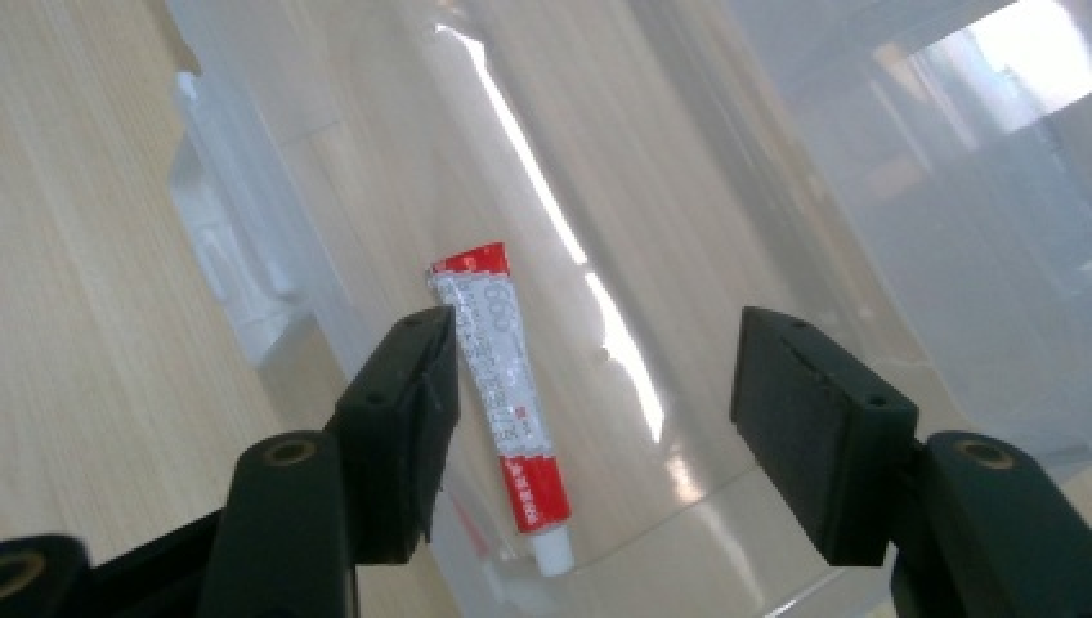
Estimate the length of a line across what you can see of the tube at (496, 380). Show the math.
Actual span ≈ 12.9 cm
Edges: (464, 253), (545, 575)
Span in pixels = √((545 - 464)² + (575 - 253)²) = 332 px
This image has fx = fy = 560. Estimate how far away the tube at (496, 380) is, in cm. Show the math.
Distance from the camera = focal length × actual span / span in pixels = 560 × 12.9 / 332 = 21.8 cm
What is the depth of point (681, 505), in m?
0.23
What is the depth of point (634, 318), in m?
0.24
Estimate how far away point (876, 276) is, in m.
0.25
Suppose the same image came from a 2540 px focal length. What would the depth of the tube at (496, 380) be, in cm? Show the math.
Distance from the camera = focal length × actual span / span in pixels = 2540 × 12.9 / 332 = 98.7 cm
